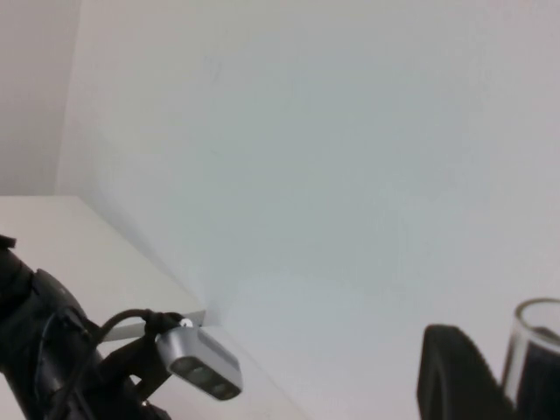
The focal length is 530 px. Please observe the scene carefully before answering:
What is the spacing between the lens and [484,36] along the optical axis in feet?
1.69

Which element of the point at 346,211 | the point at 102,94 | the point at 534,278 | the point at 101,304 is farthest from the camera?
the point at 102,94

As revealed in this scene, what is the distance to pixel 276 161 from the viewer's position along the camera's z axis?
732mm

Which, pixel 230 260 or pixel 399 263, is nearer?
pixel 399 263

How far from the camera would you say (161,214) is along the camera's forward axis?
95.8cm

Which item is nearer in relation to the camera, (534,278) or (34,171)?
(534,278)

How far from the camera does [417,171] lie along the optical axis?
0.58m

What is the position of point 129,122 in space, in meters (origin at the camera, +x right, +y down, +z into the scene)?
(-0.273, -0.180, 1.013)

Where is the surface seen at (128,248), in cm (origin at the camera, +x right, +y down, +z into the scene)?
(-28.4, 6.3, 103.9)

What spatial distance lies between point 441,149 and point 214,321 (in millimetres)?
477

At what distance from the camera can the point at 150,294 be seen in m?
0.90

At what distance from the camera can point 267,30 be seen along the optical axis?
724 mm

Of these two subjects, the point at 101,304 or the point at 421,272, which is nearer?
the point at 421,272

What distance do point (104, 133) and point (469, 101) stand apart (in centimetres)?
78.3

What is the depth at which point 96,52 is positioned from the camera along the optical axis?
1081mm

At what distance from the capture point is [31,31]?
106.2cm

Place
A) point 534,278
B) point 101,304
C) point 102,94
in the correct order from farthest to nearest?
point 102,94
point 101,304
point 534,278

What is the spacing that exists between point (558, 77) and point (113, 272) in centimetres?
74.7

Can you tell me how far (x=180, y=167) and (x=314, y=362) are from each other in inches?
15.79

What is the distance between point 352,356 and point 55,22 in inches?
34.92

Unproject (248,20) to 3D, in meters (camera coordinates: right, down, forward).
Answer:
(-0.035, -0.277, 0.751)

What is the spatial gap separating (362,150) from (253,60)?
23.1 centimetres

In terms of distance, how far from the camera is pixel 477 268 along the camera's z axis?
0.53 meters
